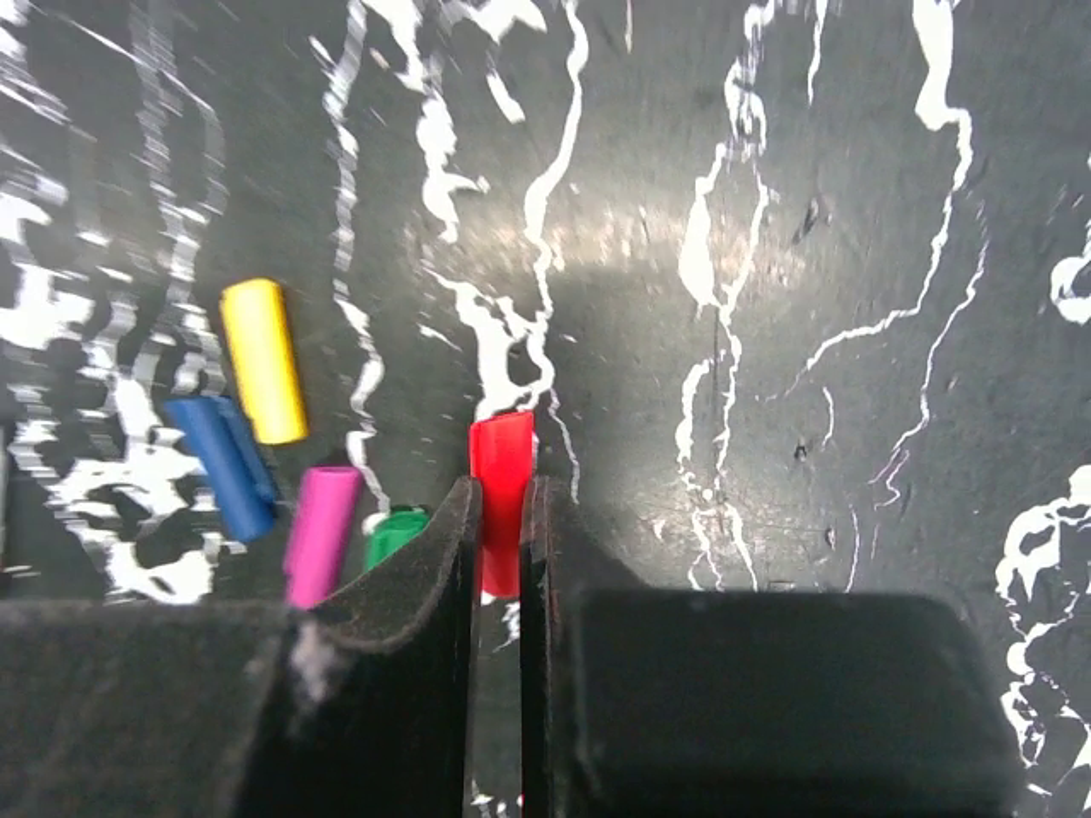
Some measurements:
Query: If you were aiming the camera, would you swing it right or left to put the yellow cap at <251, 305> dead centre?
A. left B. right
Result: A
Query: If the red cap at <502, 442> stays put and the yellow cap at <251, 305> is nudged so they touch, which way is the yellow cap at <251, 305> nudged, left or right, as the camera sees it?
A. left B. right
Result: B
